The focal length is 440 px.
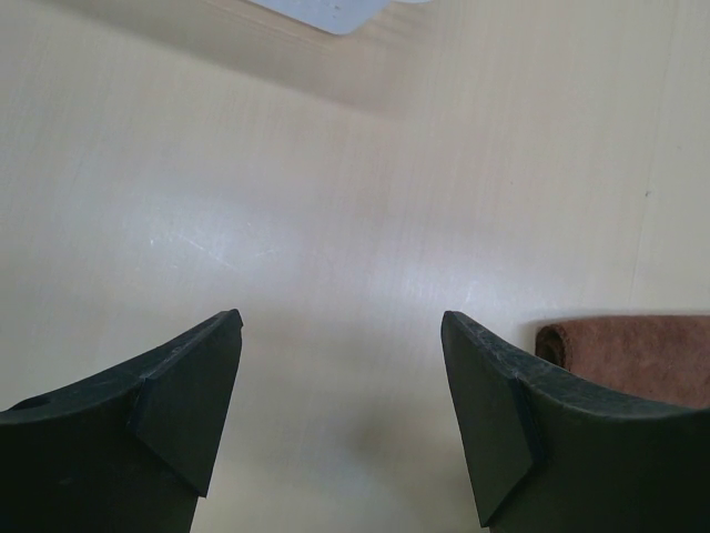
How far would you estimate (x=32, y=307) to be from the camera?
9.12 inches

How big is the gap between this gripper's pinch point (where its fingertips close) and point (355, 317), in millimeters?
125

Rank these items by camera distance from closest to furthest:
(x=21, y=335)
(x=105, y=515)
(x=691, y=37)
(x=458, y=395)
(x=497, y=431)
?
(x=105, y=515), (x=497, y=431), (x=458, y=395), (x=21, y=335), (x=691, y=37)

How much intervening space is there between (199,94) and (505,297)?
0.773 feet

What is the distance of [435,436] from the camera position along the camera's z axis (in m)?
0.284

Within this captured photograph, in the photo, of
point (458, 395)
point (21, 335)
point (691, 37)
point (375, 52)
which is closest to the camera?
point (458, 395)

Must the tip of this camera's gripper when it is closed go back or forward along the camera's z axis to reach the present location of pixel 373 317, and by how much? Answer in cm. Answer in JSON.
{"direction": "forward", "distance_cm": 12.7}

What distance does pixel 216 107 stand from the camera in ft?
0.849

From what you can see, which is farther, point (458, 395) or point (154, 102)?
point (154, 102)

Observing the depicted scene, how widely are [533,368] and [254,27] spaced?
0.265 metres

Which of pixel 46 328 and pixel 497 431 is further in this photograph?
pixel 46 328

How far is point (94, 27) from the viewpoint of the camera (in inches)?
9.64

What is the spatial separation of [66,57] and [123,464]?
257 millimetres

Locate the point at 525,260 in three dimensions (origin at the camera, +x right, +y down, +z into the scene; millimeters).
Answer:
(117, -9, 304)

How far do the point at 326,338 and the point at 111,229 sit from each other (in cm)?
13.9

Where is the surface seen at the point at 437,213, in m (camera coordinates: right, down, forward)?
(0.053, -0.039, 0.290)

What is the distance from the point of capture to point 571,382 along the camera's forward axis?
85 mm

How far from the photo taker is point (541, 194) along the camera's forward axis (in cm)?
31.0

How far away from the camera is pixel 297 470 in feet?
0.860

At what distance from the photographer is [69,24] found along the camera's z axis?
0.242 m

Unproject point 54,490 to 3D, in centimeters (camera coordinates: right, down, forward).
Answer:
(-4.3, 3.1, 6.1)

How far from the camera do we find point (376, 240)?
0.279 m

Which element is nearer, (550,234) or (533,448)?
(533,448)

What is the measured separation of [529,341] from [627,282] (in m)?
0.095

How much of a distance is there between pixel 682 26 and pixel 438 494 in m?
0.409

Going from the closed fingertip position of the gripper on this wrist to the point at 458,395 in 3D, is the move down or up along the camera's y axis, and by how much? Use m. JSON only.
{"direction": "down", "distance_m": 0.021}

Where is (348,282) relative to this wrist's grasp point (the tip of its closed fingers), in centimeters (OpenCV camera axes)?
(0.0, -1.0, 12.4)
